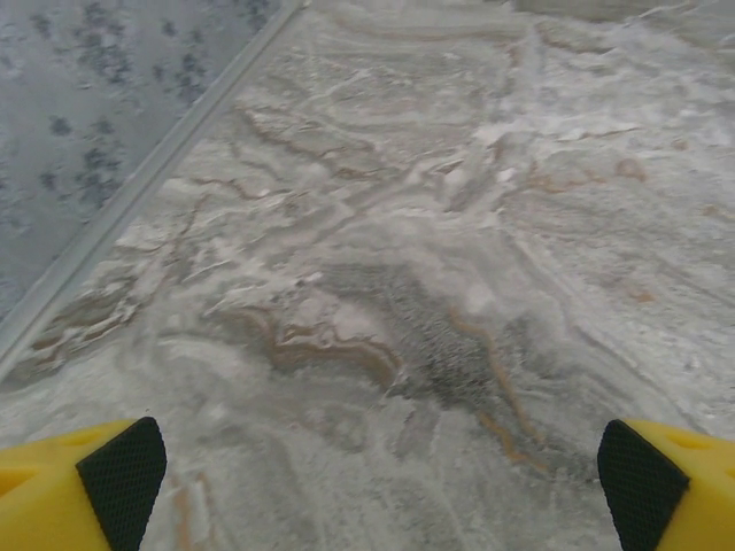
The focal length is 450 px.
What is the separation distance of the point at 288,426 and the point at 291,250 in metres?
0.08

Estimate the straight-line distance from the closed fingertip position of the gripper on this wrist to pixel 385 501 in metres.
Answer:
0.07

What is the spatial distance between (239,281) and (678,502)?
18.0 cm

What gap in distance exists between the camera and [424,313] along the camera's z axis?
0.19m

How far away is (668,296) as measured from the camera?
183 mm

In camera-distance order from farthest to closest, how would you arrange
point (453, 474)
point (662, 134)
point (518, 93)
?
1. point (518, 93)
2. point (662, 134)
3. point (453, 474)

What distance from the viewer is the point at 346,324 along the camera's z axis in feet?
0.63

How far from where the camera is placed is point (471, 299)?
0.19 meters

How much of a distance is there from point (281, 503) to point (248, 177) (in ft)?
0.55

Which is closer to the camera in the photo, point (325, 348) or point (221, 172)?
point (325, 348)

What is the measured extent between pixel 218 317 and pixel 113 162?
0.19 m

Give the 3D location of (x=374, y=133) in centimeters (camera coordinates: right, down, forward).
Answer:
(0.1, -8.1, 25.7)

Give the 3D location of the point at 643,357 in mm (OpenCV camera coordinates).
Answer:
(103, 31, 170)

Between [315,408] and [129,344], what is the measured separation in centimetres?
9.0

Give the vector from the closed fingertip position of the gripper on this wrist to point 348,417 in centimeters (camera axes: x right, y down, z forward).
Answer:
(-1.1, 1.8, 7.6)

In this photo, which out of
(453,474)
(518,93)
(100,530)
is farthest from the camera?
(518,93)

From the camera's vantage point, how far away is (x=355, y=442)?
163 millimetres

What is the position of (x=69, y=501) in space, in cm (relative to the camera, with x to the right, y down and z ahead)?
(-4.6, 3.4, 6.7)

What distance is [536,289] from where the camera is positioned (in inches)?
7.52

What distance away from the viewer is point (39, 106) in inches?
10.22

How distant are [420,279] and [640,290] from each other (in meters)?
0.09

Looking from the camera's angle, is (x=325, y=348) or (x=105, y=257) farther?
(x=105, y=257)

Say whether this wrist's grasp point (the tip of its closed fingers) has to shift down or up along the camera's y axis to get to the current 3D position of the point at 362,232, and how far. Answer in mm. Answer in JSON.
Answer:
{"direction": "up", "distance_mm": 56}

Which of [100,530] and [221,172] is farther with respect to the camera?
[221,172]

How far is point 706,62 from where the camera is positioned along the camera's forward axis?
0.27 metres

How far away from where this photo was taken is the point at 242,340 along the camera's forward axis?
7.53 inches

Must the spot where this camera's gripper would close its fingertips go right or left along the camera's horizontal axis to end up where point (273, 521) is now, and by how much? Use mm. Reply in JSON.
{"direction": "left", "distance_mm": 35}
